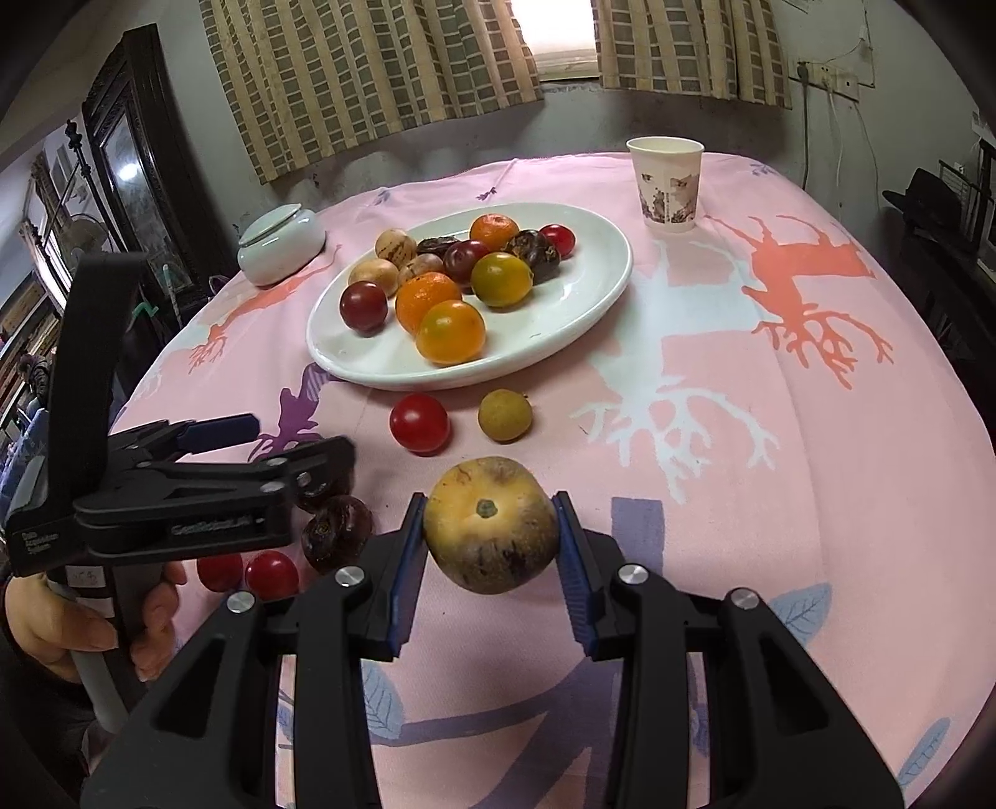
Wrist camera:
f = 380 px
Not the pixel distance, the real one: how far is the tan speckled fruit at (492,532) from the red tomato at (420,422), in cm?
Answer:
The straight-line distance between the tan speckled fruit at (492,532) and the red tomato at (420,422) is 10.8cm.
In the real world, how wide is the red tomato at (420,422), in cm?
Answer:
Side to side, the width of the red tomato at (420,422) is about 3.3cm.
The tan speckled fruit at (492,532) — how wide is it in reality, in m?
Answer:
The tan speckled fruit at (492,532) is roughly 0.036m across.
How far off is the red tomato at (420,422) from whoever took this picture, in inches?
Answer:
The camera sees the red tomato at (420,422) at a depth of 7.6in.
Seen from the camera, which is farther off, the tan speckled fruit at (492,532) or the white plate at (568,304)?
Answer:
Given the tan speckled fruit at (492,532) and the white plate at (568,304), the farther one from the lens is the white plate.
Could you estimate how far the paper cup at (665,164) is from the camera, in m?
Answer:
The camera is separated from the paper cup at (665,164) by 0.250m.
